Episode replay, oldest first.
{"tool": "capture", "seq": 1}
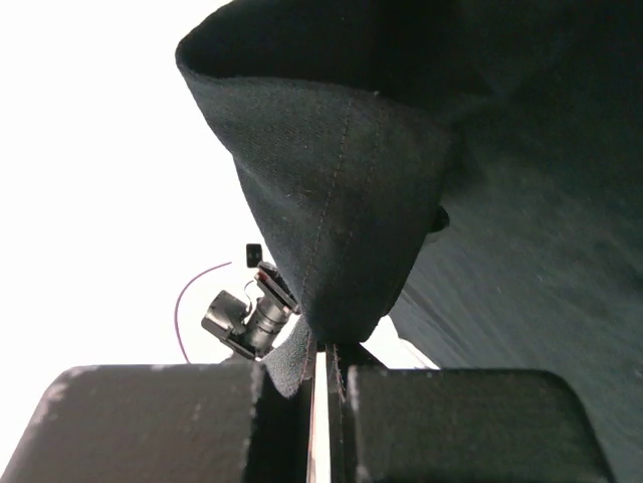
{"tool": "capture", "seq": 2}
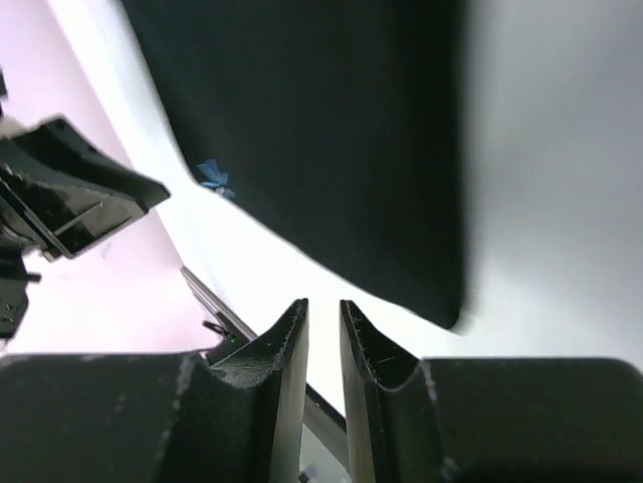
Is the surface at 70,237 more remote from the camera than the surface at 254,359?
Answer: Yes.
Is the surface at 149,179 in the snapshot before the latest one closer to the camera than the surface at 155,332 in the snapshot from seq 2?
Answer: Yes.
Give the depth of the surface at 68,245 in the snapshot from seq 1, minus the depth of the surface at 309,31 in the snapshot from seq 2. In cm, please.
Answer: 64.3 cm.
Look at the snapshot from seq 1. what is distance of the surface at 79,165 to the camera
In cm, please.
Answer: 79.2 cm.
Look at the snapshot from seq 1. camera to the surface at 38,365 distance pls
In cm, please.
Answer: 86.8 cm.
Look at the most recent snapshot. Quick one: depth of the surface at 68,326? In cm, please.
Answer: 82.0 cm.
